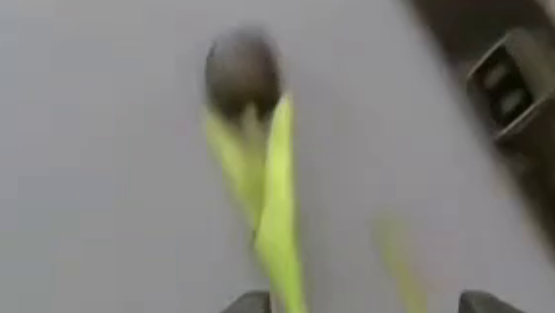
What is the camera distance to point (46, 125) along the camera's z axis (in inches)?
11.34

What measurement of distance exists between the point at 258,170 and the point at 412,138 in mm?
100

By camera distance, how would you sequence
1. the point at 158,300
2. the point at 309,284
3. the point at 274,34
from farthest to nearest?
1. the point at 274,34
2. the point at 309,284
3. the point at 158,300

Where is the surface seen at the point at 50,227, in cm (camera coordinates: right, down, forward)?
(-9.2, 2.9, 26.2)

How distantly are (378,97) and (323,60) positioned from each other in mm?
38

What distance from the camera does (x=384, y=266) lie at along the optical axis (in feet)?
0.998

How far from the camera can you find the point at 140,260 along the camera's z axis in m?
0.267

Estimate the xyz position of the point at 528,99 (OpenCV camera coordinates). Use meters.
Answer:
(0.138, -0.031, 0.346)

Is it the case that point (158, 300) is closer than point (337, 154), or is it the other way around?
point (158, 300)

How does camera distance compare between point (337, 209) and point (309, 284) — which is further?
point (337, 209)

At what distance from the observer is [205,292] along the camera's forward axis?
0.268 metres

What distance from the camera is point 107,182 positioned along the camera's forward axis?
282 millimetres

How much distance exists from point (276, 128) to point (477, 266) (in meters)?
0.128

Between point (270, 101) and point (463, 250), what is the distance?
0.126 meters

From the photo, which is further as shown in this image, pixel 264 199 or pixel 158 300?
pixel 264 199

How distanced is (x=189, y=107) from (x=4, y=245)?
0.110 meters

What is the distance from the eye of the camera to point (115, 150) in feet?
0.958

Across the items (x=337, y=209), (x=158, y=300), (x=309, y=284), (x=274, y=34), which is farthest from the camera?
(x=274, y=34)

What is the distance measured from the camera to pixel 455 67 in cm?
40.0

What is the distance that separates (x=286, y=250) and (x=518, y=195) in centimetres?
15.9

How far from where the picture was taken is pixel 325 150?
1.091ft

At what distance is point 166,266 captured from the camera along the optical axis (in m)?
0.269

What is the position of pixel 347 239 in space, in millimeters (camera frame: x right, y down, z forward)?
(34, 40, 306)
